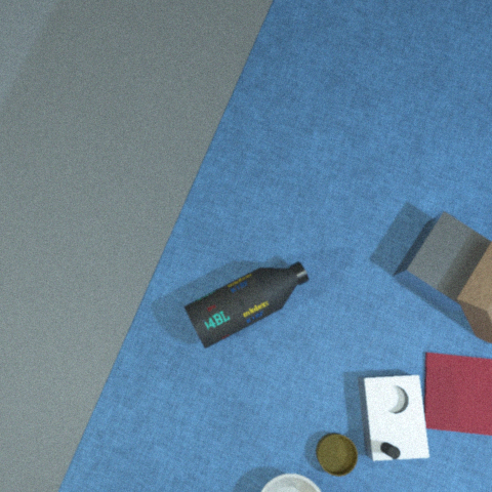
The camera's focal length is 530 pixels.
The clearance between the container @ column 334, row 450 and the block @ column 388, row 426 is 1.5 centimeters.
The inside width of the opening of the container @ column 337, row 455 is 4.7 centimeters.
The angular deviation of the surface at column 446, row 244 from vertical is 90°.
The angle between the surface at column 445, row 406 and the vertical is 90°.
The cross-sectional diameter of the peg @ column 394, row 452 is 1.5 centimeters.
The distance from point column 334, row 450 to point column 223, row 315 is 23.0 centimeters.
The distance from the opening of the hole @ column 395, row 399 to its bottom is 1.7 centimeters.
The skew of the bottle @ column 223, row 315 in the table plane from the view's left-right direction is 28°.
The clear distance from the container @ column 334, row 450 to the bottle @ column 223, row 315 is 17.0 centimeters.
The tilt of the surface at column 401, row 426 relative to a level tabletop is 0°.
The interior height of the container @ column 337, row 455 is 1.6 centimeters.
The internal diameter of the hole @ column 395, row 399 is 3.5 centimeters.
